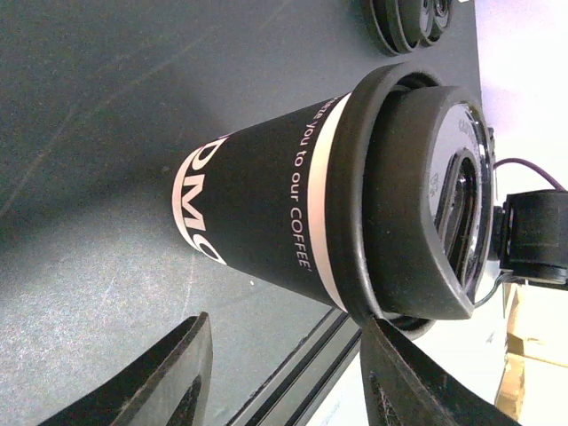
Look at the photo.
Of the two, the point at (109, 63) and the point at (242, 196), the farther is the point at (109, 63).
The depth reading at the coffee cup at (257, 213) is eleven centimetres.
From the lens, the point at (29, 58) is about twelve centimetres away.
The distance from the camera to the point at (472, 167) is eleven centimetres.
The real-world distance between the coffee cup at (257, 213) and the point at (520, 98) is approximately sixty-four centimetres.
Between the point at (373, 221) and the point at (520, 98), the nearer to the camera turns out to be the point at (373, 221).
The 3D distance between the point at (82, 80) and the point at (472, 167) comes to fifteen centimetres.
